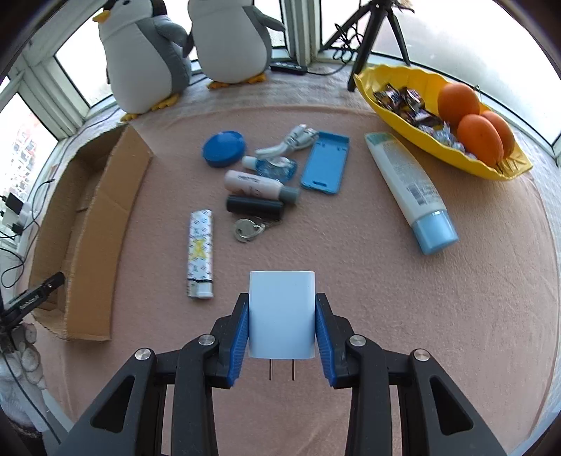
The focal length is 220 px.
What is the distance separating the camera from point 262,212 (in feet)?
0.60

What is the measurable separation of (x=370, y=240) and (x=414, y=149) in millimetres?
143

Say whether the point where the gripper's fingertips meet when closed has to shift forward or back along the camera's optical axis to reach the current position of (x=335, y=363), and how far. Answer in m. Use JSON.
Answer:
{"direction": "back", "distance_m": 0.061}

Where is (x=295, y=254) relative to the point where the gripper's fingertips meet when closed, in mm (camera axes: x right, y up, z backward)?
(10, 27, -51)

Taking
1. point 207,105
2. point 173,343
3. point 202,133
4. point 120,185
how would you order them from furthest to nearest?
point 207,105
point 202,133
point 120,185
point 173,343

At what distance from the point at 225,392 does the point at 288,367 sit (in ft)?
0.19

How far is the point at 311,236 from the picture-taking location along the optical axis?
0.604ft

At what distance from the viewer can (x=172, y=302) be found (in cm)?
17.6

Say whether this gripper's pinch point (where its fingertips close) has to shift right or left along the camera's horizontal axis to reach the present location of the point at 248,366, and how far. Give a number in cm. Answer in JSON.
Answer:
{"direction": "left", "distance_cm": 2.8}

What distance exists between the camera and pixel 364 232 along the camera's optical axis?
0.18 metres

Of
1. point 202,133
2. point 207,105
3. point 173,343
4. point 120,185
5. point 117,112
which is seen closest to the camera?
point 173,343

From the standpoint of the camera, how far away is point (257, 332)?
0.10 metres

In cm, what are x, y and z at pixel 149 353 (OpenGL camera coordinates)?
(-5.1, -4.2, -6.4)

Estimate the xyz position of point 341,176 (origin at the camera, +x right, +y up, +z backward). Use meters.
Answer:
(0.059, 0.065, -0.199)

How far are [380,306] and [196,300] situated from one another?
0.509ft

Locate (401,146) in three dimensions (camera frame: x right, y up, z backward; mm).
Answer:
(127, 102, -186)

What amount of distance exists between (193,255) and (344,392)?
0.17 meters

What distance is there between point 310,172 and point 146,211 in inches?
7.42

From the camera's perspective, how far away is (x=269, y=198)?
0.19m

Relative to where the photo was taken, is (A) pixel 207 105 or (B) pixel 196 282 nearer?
(B) pixel 196 282

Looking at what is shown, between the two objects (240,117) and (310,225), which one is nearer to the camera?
(310,225)

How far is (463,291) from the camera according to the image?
0.15 m

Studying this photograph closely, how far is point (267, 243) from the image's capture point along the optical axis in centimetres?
18.6

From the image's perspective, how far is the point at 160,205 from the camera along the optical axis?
0.21 metres

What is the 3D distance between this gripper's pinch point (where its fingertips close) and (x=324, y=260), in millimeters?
62

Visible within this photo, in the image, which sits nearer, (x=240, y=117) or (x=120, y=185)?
(x=120, y=185)

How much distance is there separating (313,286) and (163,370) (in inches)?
3.26
